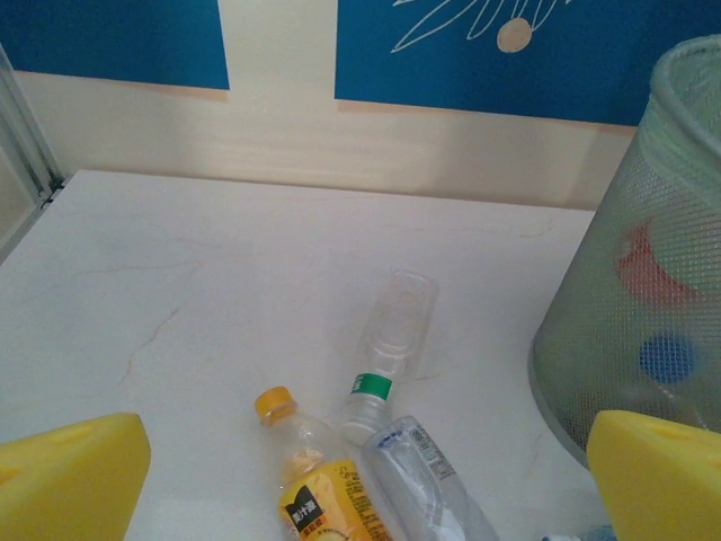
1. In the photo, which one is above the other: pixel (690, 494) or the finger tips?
In the photo, the finger tips are above pixel (690, 494).
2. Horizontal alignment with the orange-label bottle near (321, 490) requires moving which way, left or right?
Easy: left.
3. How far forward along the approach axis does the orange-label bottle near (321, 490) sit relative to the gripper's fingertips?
12.9 cm forward.
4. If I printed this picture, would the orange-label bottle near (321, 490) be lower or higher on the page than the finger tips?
In the picture, the orange-label bottle near (321, 490) appears lower than the finger tips.
